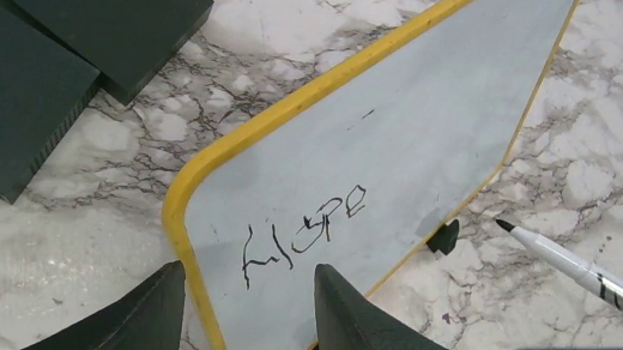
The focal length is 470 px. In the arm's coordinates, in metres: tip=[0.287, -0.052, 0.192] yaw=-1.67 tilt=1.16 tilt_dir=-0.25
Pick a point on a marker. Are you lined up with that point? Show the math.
Marker: at (599, 282)
Going straight down, the gripper lands at: (220, 286)
Offset right in the image ≈ 0.129 m
Offset up in the image ≈ 0.001 m
Image right, in the arm's axes = (cos(yaw), sin(yaw)) = (cos(-1.67), sin(-1.67)) = (-0.099, -0.995)
Image up, in the arm's axes = (-sin(yaw), cos(yaw)) = (0.995, -0.099)
Move = offset right × image right + offset up × image up = 0.129 × (-0.099, -0.995) + 0.001 × (0.995, -0.099) = (-0.012, -0.128) m
Target = tip + move = (0.287, -0.052) + (-0.012, -0.128) = (0.275, -0.180) m
Length of the move = √((-0.012)² + (-0.128)²) = 0.129 m
Lined up (within 0.02 m)? 0.129 ≥ 0.02, so no
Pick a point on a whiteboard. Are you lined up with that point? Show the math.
Whiteboard: at (346, 182)
Going straight down, the gripper lands at: (220, 286)
Offset right in the image ≈ 0.055 m
Offset up in the image ≈ 0.048 m
Image right, in the arm's axes = (cos(yaw), sin(yaw)) = (cos(-1.67), sin(-1.67)) = (-0.099, -0.995)
Image up, in the arm's axes = (-sin(yaw), cos(yaw)) = (0.995, -0.099)
Move = offset right × image right + offset up × image up = 0.055 × (-0.099, -0.995) + 0.048 × (0.995, -0.099) = (0.042, -0.059) m
Target = tip + move = (0.287, -0.052) + (0.042, -0.059) = (0.329, -0.111) m
Length of the move = √(0.042² + (-0.059)²) = 0.072 m
Lined up (within 0.02 m)? 0.072 ≥ 0.02, so no
